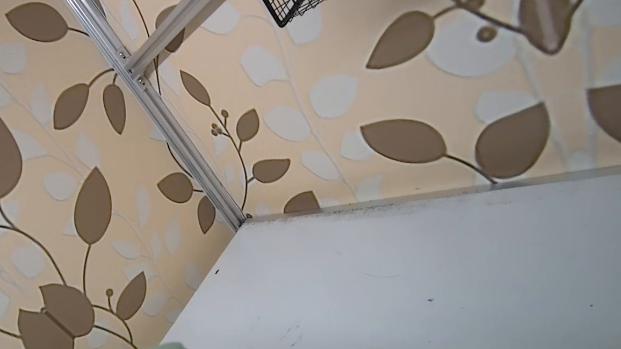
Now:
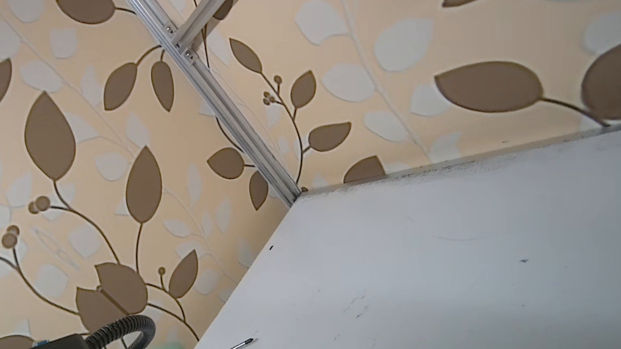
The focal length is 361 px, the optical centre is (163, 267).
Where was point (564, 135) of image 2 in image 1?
[463, 187]
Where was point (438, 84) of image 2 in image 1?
[363, 133]
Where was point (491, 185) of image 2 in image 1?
[406, 227]
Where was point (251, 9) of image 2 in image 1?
[201, 46]
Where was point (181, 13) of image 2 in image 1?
[134, 41]
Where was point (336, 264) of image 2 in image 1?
[274, 293]
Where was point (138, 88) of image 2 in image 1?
[90, 110]
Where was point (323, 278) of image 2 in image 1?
[263, 305]
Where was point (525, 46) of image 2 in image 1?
[432, 109]
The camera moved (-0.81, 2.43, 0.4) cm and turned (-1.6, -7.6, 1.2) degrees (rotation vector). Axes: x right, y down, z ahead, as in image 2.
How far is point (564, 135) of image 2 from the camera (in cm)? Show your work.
Match in image 1: (463, 187)
Lens distortion: small, but non-square pixels can throw off triangulation
Estimated depth ≈ 45.7 cm
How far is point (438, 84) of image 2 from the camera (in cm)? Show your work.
Match in image 1: (363, 133)
Lens distortion: small, but non-square pixels can throw off triangulation
Estimated depth ≈ 51.4 cm
